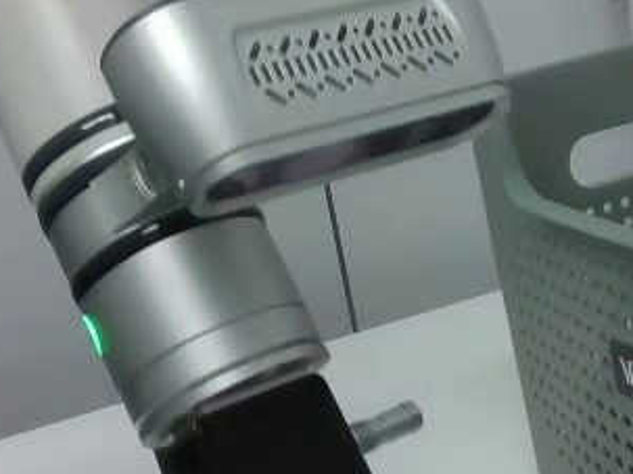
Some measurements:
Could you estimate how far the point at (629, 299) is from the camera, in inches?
17.7in.

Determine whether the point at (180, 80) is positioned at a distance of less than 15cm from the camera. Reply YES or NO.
NO.

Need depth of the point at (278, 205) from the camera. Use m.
0.981m.

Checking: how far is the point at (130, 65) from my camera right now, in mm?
334mm.

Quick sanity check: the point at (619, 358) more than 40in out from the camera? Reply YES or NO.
NO.

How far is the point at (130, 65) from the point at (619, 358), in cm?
22.9cm.

